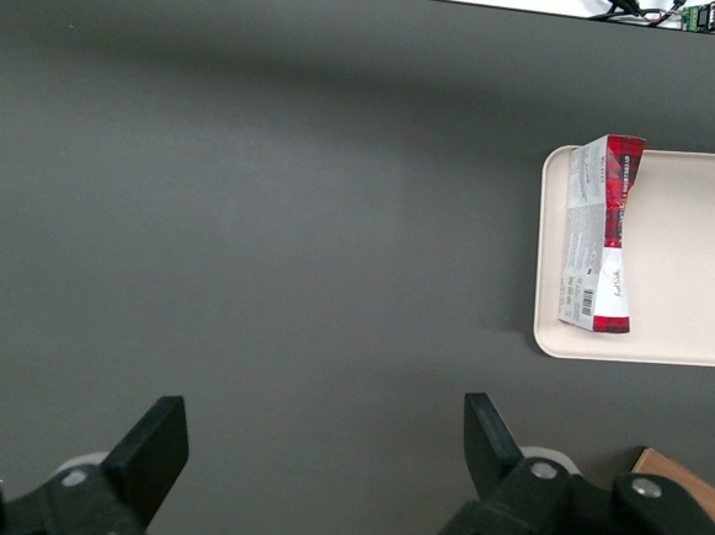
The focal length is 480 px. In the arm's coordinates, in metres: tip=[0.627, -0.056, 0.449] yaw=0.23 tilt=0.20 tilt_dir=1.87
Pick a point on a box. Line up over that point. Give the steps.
Box: at (599, 235)
Going straight down, the gripper lands at: (351, 298)
Offset right in the image ≈ 0.272 m
Offset up in the image ≈ 0.072 m
Image right, in the arm's axes = (cos(yaw), sin(yaw)) = (cos(0.23), sin(0.23)) = (0.974, 0.228)
Image up, in the arm's axes = (-sin(yaw), cos(yaw)) = (-0.228, 0.974)
Move = offset right × image right + offset up × image up = 0.272 × (0.974, 0.228) + 0.072 × (-0.228, 0.974) = (0.249, 0.132) m
Target = tip + move = (0.627, -0.056) + (0.249, 0.132) = (0.876, 0.076) m
Length of the move = √(0.249² + 0.132²) = 0.282 m
Already lined up (within 0.02 m)? 0.282 ≥ 0.02, so no
